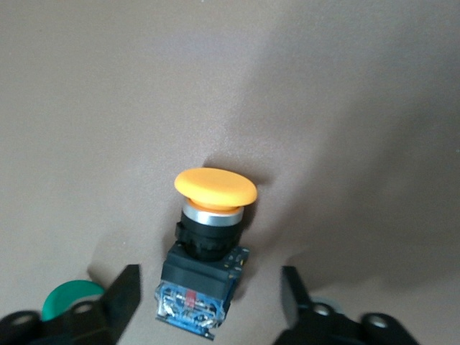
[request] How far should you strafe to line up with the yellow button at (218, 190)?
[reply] 0.5 cm right, more or less.
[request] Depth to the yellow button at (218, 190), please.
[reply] About 11.1 cm from the camera.
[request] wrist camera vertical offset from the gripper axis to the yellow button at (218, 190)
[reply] It's 5.9 cm up.
